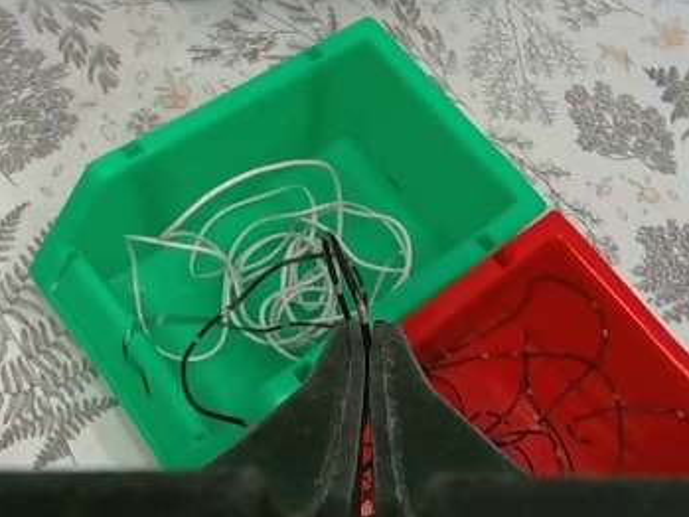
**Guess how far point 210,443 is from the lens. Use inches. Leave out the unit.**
11.3

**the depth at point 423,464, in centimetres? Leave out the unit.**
8.2

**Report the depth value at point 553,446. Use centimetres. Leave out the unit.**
34.5

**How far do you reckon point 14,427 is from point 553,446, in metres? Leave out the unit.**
0.233

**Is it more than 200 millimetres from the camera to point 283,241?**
Yes.

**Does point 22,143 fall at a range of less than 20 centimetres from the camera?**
No.

